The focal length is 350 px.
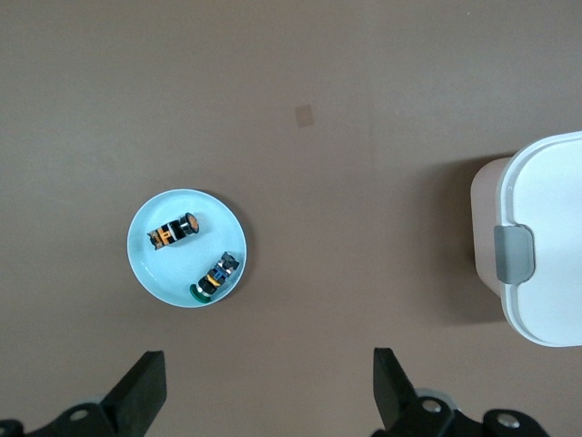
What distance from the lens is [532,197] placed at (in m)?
0.37

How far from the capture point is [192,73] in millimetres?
512

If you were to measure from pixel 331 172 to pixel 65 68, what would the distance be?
42.4 cm

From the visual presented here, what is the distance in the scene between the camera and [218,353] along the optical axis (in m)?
0.58

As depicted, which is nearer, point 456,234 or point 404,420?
point 404,420

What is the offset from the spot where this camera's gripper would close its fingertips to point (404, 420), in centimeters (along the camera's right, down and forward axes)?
(4.1, -0.7, -6.6)

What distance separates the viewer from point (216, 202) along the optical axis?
0.53 metres

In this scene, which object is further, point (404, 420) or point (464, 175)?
point (464, 175)

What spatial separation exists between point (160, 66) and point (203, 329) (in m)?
0.41

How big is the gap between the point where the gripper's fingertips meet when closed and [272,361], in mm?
447

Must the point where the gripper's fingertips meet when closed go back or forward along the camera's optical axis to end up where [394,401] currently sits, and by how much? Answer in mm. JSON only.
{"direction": "back", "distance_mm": 48}

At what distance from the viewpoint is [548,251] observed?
38.0cm

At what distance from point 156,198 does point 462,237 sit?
18.32 inches

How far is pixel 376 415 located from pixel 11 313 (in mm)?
635

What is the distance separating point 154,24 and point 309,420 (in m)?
0.67

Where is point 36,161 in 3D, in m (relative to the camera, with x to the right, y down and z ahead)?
(-0.400, -0.095, 0.543)

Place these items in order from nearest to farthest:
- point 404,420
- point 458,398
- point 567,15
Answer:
1. point 404,420
2. point 567,15
3. point 458,398

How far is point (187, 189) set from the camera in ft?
1.71

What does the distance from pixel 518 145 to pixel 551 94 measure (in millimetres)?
80

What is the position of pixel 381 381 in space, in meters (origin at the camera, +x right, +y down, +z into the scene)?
(0.033, 0.060, 0.133)

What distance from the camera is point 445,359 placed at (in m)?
0.56

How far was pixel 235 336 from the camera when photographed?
0.57 m

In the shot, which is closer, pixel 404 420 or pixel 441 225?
pixel 404 420

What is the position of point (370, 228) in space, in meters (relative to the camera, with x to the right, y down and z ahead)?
(0.117, 0.010, 0.537)

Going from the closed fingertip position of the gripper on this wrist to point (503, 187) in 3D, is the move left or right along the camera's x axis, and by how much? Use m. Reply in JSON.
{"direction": "right", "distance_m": 0.236}

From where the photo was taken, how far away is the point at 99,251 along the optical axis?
56.2 cm

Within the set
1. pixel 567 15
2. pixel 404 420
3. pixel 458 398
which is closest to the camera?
pixel 404 420
